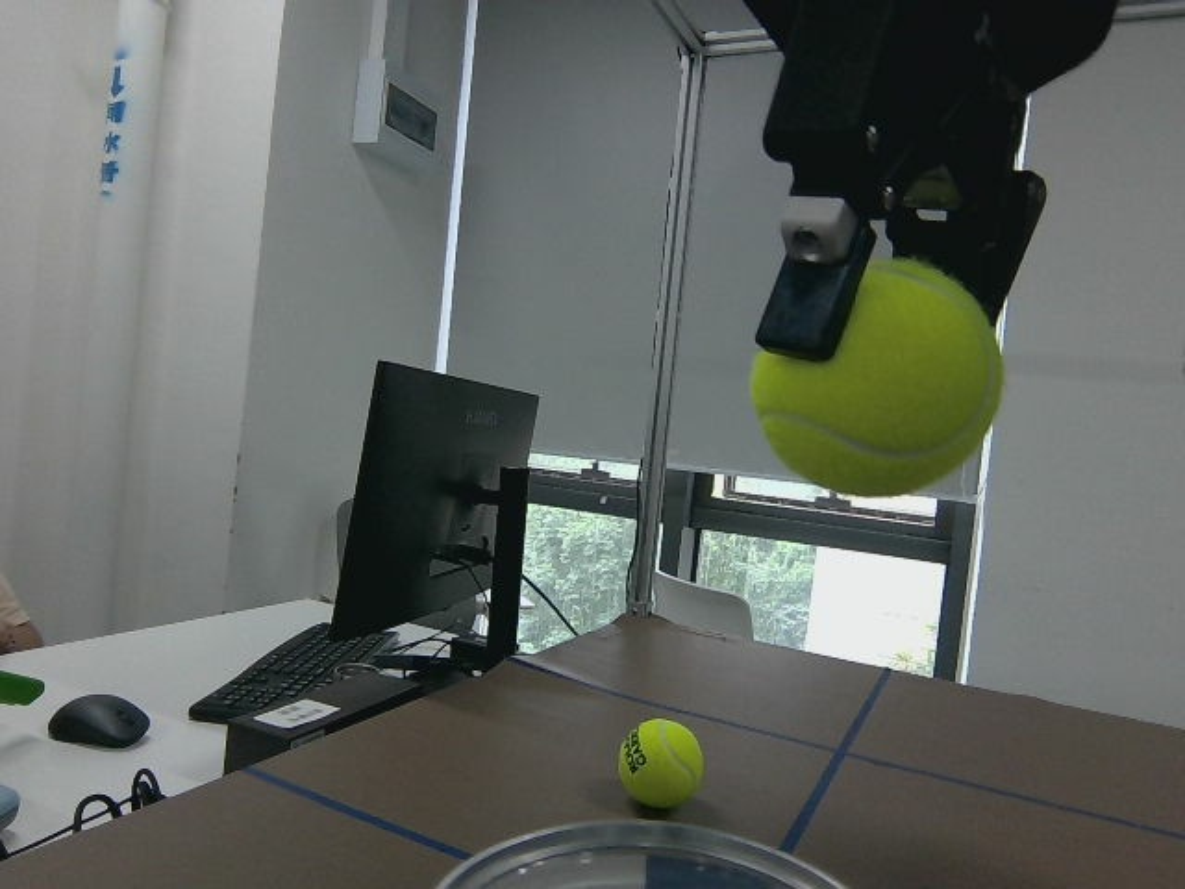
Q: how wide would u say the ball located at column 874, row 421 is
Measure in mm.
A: ~72 mm
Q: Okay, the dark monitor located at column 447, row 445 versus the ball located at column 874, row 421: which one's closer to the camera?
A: the ball
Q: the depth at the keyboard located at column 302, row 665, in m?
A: ~1.212 m
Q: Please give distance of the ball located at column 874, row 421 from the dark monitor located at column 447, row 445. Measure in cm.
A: ~90.0 cm
